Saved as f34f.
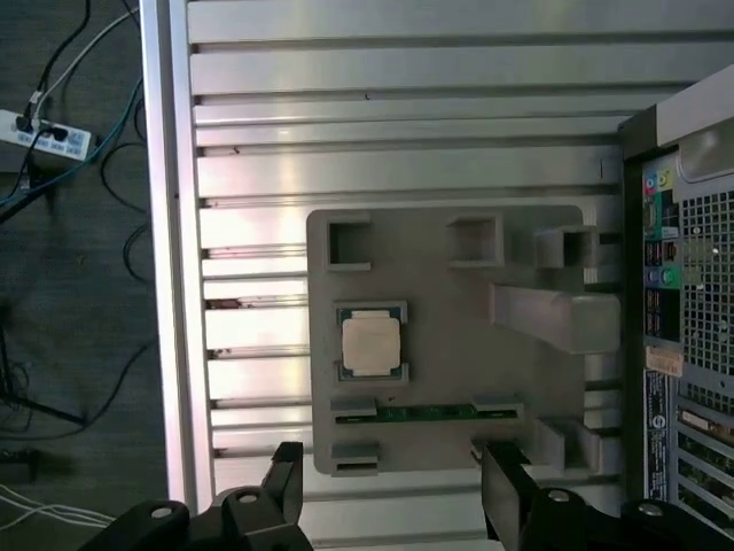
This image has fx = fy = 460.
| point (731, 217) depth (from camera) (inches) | 10.4 |
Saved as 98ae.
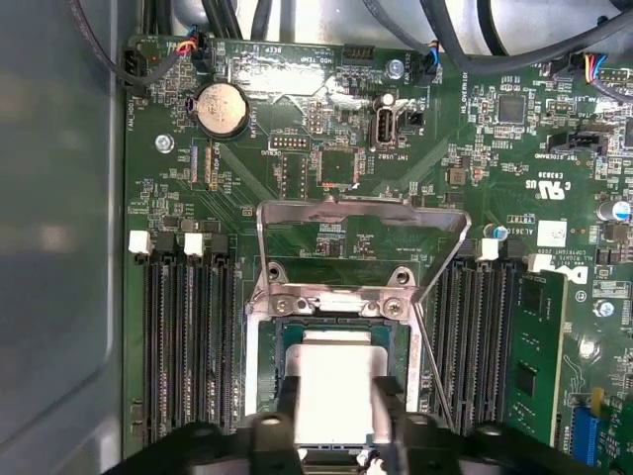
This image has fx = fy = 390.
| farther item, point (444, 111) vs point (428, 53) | point (444, 111) |
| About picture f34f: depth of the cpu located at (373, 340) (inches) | 13.3 |
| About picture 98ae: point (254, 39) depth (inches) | 6.9 |
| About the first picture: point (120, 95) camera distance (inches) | 44.2 |
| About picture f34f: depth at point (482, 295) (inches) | 14.0 |
